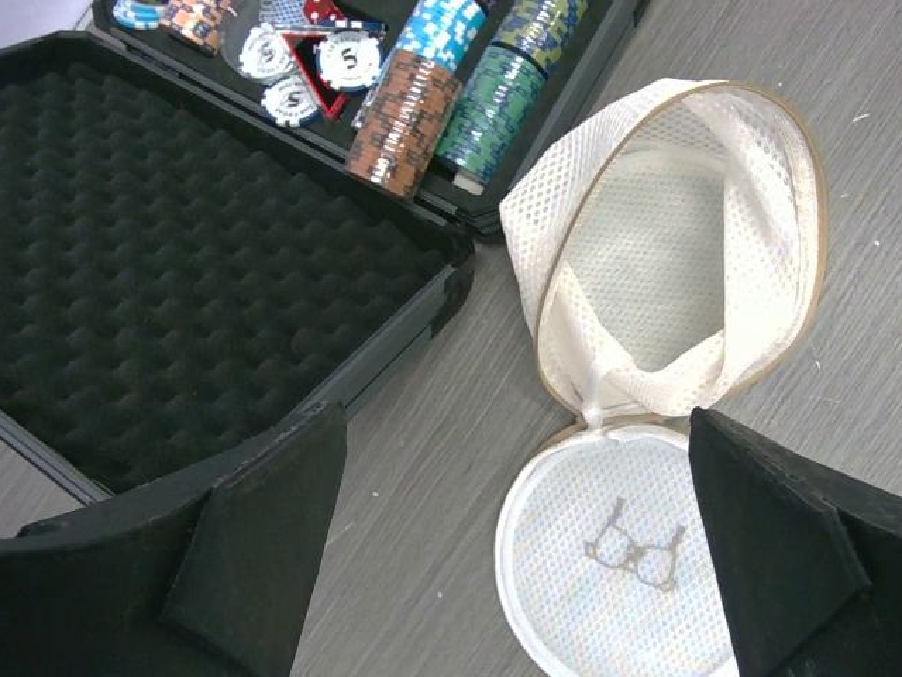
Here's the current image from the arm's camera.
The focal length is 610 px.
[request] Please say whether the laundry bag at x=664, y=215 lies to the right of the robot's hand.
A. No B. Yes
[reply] B
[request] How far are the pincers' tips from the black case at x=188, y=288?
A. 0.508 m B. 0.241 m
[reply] B
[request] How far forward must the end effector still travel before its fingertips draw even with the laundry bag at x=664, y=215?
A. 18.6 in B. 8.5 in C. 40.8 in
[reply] B
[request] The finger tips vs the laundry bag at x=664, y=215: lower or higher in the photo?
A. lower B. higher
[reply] A
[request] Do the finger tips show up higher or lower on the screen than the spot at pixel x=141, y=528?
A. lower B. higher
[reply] B
